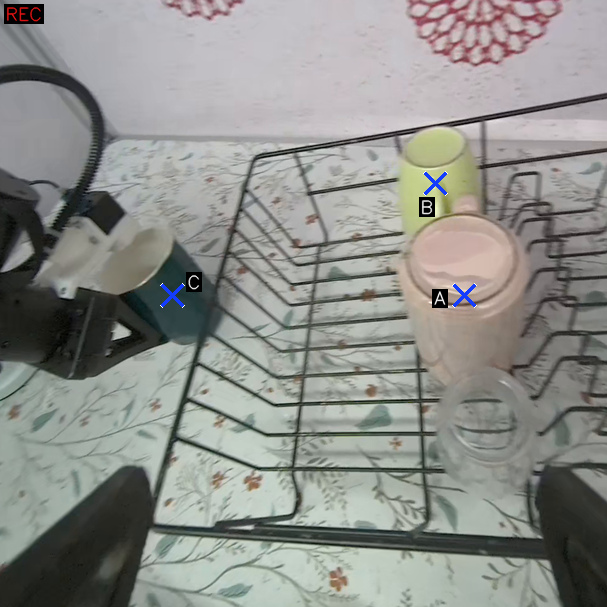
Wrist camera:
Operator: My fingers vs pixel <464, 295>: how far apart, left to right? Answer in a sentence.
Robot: Lining my fingers up with pixel <464, 295> takes a sideways move of 76 mm to the right.
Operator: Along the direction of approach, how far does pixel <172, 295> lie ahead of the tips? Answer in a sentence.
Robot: Looking down the gripper's axis, the fingertips are behind pixel <172, 295> by 277 mm.
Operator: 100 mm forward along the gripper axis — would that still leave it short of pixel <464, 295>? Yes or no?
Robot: yes
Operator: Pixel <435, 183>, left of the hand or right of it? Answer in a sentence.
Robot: To center on pixel <435, 183>, the arm must translate right.
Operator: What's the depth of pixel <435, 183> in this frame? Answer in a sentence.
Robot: The camera is separated from pixel <435, 183> by 346 mm.
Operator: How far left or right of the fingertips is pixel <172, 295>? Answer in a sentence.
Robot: For the fingers to line up with pixel <172, 295>, the hand should shift 165 mm to the left.
